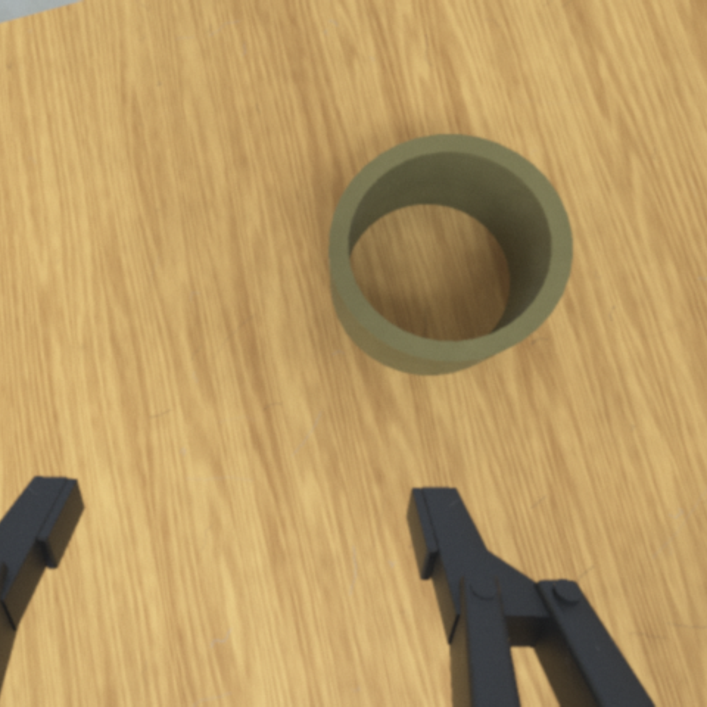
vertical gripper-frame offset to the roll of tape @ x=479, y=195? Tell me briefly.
About 3 cm up.
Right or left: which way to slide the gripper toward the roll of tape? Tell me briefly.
Right, I think.
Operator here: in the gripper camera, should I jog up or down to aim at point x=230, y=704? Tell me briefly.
Go down to aim at point x=230, y=704.
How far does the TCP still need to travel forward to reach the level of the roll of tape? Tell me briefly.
Around 15 cm to go.
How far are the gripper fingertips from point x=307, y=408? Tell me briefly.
Approximately 12 cm.
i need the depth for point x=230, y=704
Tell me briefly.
I'd say 23 cm.
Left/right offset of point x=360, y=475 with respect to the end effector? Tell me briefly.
That's 4 cm to the right.
